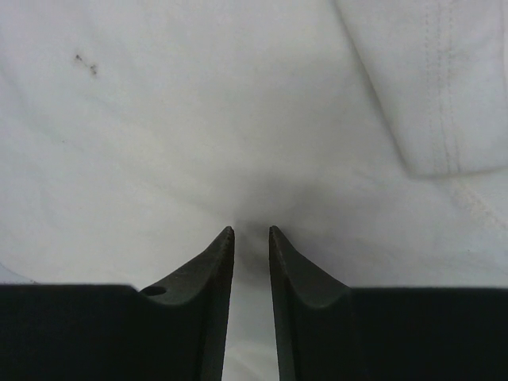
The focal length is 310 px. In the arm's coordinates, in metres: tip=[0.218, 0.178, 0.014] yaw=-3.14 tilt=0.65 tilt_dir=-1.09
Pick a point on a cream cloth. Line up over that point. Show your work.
Cream cloth: pixel (198, 119)
Spot straight below the gripper: (255, 229)
Gap right in the image: about -0.027 m
Gap up in the image: about 0.053 m
Image right, in the arm's axes = (cos(yaw), sin(yaw)) = (cos(-3.14), sin(-3.14)) = (-1.000, -0.002)
Image up, in the arm's axes = (-sin(yaw), cos(yaw)) = (0.002, -1.000)
Move = gap right * image right + gap up * image up = -0.027 * (-1.000, -0.002) + 0.053 * (0.002, -1.000) = (0.027, -0.053) m
Goal = tip + move = (0.218, 0.178) + (0.027, -0.053) = (0.245, 0.125) m
Distance to move = sqrt(0.027^2 + (-0.053)^2) = 0.059 m
Already lined up (within 0.02 m)? 0.059 >= 0.02, so no
